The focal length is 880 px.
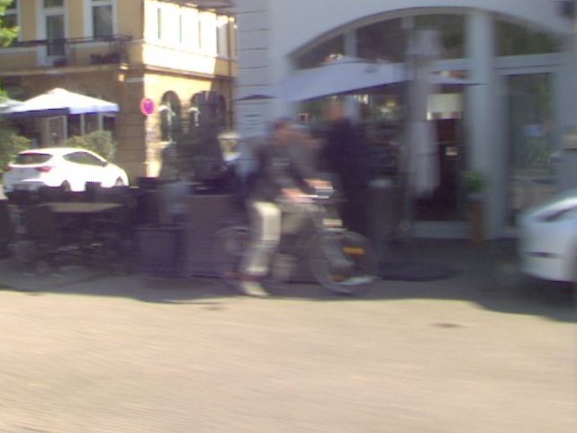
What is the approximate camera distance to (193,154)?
10557 millimetres

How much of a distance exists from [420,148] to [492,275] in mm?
1600

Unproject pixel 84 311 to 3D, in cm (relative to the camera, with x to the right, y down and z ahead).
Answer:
(-199, 88, 844)

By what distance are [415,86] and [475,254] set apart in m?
3.03

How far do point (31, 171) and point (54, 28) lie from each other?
11.9 m

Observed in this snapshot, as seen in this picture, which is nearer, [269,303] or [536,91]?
[269,303]

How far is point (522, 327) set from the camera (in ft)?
24.6

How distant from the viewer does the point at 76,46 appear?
3180cm

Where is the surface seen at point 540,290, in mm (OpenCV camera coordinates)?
(2448, 683, 9034)

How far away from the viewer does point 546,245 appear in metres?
8.19

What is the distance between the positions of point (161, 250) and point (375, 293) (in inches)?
106

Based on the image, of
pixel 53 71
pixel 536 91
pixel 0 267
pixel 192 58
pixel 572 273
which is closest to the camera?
pixel 572 273

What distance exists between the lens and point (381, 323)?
770cm

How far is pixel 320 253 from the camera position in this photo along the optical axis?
29.0 feet

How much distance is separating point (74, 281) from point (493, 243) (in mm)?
5955

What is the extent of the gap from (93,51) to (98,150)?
4.85m

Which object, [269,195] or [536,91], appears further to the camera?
[536,91]

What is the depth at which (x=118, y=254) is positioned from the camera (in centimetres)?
1249

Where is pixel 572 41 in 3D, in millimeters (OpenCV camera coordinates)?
(3754, -2248, 12093)

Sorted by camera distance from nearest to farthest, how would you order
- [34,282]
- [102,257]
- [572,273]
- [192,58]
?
[572,273], [34,282], [102,257], [192,58]

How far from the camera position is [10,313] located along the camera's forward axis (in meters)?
8.22

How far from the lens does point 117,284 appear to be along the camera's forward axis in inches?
391

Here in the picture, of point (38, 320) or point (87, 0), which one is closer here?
point (38, 320)
